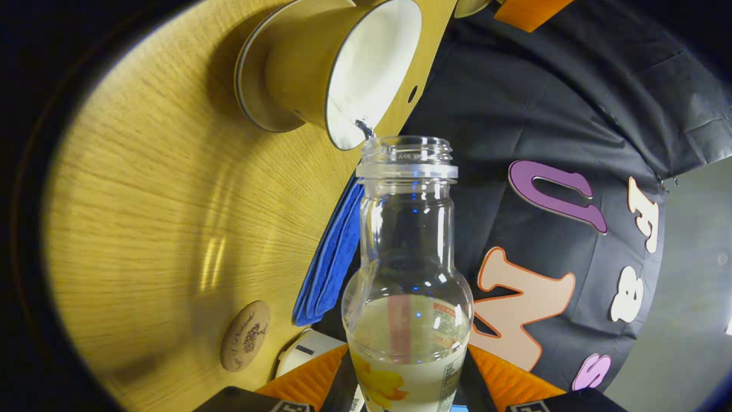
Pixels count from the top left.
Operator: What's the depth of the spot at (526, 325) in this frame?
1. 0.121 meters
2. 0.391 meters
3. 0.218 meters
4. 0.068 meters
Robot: 2
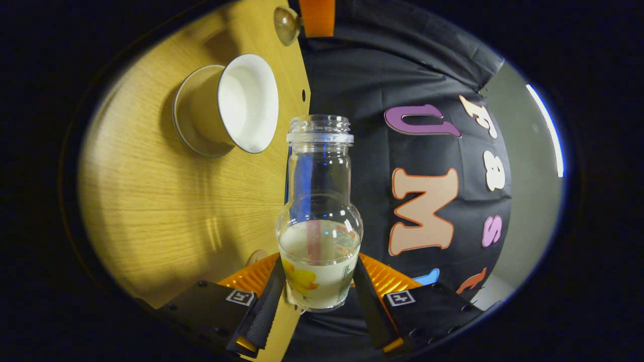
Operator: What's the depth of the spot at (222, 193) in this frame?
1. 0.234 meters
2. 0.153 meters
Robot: 2
